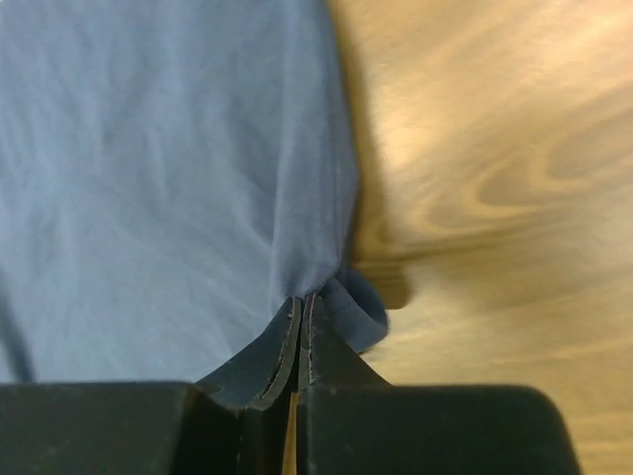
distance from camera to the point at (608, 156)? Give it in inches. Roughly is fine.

The depth is 5 in.

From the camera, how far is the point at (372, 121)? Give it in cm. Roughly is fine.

About 16 cm from the camera.

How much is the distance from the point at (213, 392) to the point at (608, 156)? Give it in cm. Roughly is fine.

13 cm or so.

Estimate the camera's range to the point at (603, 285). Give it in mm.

It's roughly 141 mm from the lens.

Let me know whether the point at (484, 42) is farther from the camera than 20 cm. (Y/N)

N

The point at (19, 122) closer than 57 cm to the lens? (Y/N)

Y

